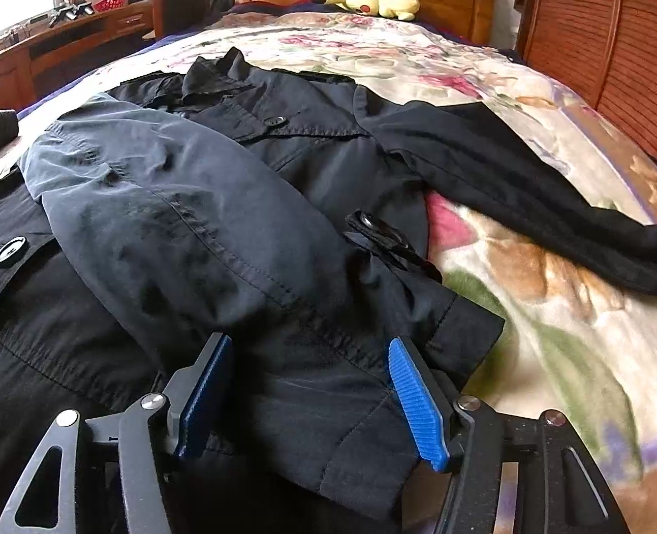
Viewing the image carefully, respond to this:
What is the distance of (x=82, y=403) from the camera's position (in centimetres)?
9.1

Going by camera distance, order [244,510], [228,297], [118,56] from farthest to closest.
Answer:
1. [118,56]
2. [228,297]
3. [244,510]

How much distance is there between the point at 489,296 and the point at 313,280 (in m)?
0.097

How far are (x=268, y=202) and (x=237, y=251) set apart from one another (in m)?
0.035

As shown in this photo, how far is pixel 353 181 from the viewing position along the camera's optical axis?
0.205m

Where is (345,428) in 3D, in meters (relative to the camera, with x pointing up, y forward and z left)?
(-0.057, 0.103, -0.007)

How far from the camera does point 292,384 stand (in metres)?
0.115

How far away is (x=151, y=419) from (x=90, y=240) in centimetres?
11.0

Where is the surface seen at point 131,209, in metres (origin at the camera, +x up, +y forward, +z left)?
(0.031, 0.141, 0.102)

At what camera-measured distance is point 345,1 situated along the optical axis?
112.6 centimetres

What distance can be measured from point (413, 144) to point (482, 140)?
0.063 meters

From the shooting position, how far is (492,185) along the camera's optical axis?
202 millimetres

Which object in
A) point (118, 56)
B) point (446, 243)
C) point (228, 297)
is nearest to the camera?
point (228, 297)

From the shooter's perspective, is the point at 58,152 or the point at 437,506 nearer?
the point at 437,506

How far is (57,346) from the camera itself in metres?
0.097

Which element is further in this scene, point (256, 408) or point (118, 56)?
point (118, 56)

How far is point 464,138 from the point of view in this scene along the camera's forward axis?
0.719 feet

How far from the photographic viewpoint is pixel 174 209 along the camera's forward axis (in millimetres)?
146

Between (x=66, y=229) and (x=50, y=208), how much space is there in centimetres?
3.5

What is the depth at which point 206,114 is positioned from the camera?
0.905ft

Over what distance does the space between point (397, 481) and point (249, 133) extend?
0.858ft

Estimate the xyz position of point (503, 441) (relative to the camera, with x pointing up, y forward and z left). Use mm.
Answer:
(-41, 58, -42)

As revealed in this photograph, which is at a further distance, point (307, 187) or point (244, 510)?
point (307, 187)
